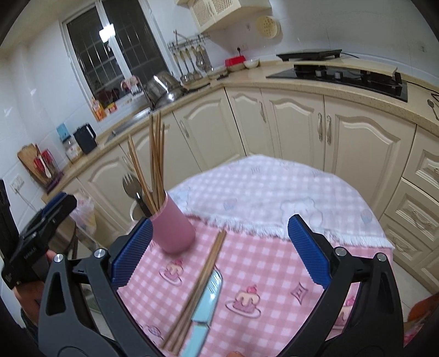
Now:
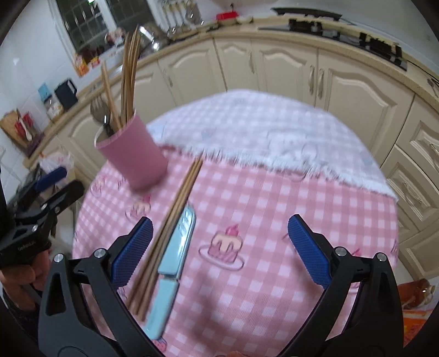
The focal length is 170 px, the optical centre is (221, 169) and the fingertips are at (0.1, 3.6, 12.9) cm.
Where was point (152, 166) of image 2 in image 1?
[183, 237]
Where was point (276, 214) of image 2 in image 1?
[286, 275]
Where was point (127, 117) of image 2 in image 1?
[159, 196]
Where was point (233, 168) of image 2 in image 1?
[252, 238]
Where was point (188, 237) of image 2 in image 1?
[217, 295]
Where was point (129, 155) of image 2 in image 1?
[165, 231]
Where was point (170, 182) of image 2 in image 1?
[199, 250]
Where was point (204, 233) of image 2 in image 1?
[229, 291]
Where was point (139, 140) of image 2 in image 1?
[173, 218]
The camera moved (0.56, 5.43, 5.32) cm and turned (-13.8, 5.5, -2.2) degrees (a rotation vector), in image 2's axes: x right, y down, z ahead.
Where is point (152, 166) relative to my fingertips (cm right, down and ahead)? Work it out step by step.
In image 1: (183, 237)
Lens distortion: too large to triangulate
Depth by eye ≈ 24.7 cm
Right of the camera ≈ -10.6 cm
Down from the camera ≈ -0.3 cm
Offset = (right, down, depth) − fingertips = (-10.6, -0.3, 24.7) − (0.1, 3.6, 12.9) = (-10.7, -3.9, 11.8) cm
If I closed now, would that point be between the fingertips? no
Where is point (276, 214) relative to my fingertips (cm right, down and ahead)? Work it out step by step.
In image 1: (286, 275)
Lens distortion: too large to triangulate
Depth by eye ≈ 18.8 cm
Right of the camera ≈ 6.6 cm
Down from the camera ≈ 5.3 cm
Offset = (right, down, depth) − fingertips = (6.6, 5.3, 18.8) − (0.1, 3.6, 12.9) = (6.5, 1.7, 5.9) cm
If I closed now, would that point be between the fingertips? no
